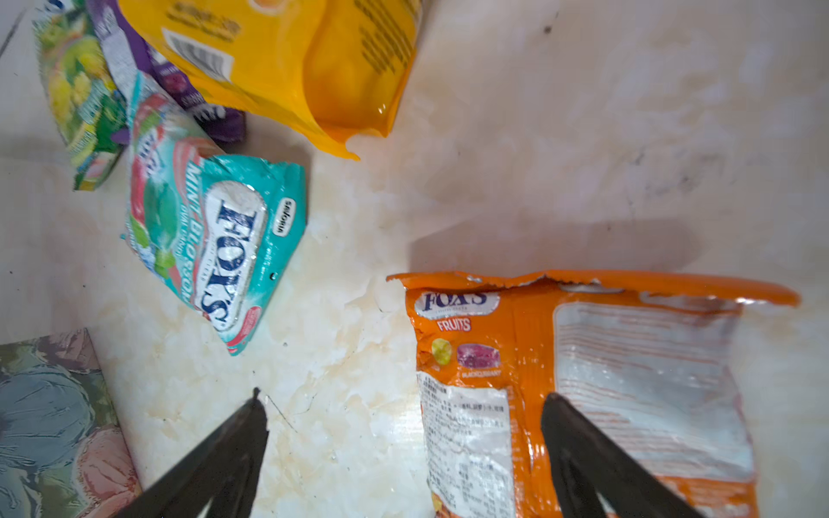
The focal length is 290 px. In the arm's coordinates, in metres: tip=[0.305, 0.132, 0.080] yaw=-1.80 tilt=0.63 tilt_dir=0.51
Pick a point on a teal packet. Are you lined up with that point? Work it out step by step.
Teal packet: at (217, 207)
Where the gripper would land if lowered straight down: (441, 359)
Offset right in the image ≈ -0.125 m
Offset up in the image ≈ 0.069 m
Image right, in the arm's axes = (cos(yaw), sin(yaw)) = (cos(-1.80), sin(-1.80)) = (-0.227, -0.974)
Image up, in the arm's axes = (-sin(yaw), cos(yaw)) = (0.974, -0.227)
Move = offset right · image right + offset up · image up = -0.125 · (-0.227, -0.974) + 0.069 · (0.974, -0.227) = (0.096, 0.106) m
Goal = tip + move = (0.305, 0.132) + (0.096, 0.106) = (0.401, 0.238) m
Length of the move = √(0.096² + 0.106²) = 0.143 m
Lined up (within 0.02 m)? 0.143 ≥ 0.02, so no
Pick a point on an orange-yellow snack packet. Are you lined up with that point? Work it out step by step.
Orange-yellow snack packet: at (614, 339)
Where the gripper would land if lowered straight down: (441, 359)
Offset right in the image ≈ 0.067 m
Offset up in the image ≈ 0.018 m
Image right, in the arm's axes = (cos(yaw), sin(yaw)) = (cos(-1.80), sin(-1.80)) = (-0.227, -0.974)
Image up, in the arm's axes = (-sin(yaw), cos(yaw)) = (0.974, -0.227)
Move = offset right · image right + offset up · image up = 0.067 · (-0.227, -0.974) + 0.018 · (0.974, -0.227) = (0.002, -0.069) m
Goal = tip + move = (0.305, 0.132) + (0.002, -0.069) = (0.307, 0.063) m
Length of the move = √(0.002² + (-0.069)²) = 0.069 m
Lined up (within 0.02 m)? 0.069 ≥ 0.02, so no
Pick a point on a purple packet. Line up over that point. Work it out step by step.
Purple packet: at (131, 56)
Where the gripper would land if lowered straight down: (441, 359)
Offset right in the image ≈ -0.227 m
Offset up in the image ≈ 0.177 m
Image right, in the arm's axes = (cos(yaw), sin(yaw)) = (cos(-1.80), sin(-1.80)) = (-0.227, -0.974)
Image up, in the arm's axes = (-sin(yaw), cos(yaw)) = (0.974, -0.227)
Move = offset right · image right + offset up · image up = -0.227 · (-0.227, -0.974) + 0.177 · (0.974, -0.227) = (0.224, 0.181) m
Goal = tip + move = (0.305, 0.132) + (0.224, 0.181) = (0.529, 0.313) m
Length of the move = √(0.224² + 0.181²) = 0.288 m
Lined up before the move (within 0.02 m)? 0.288 ≥ 0.02, so no
